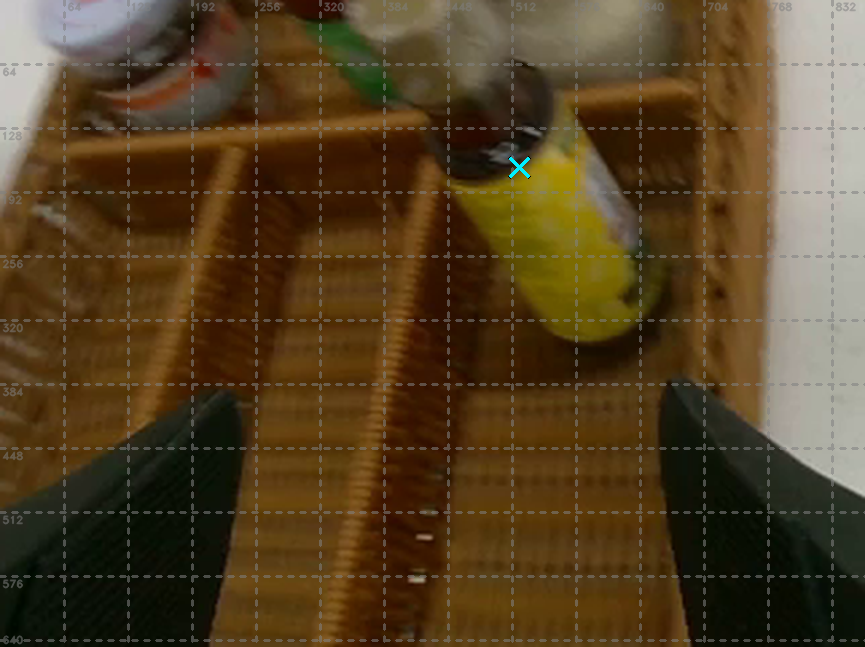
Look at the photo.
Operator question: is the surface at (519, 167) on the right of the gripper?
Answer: Yes.
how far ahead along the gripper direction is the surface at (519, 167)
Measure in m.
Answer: Roughly 0.107 metres.
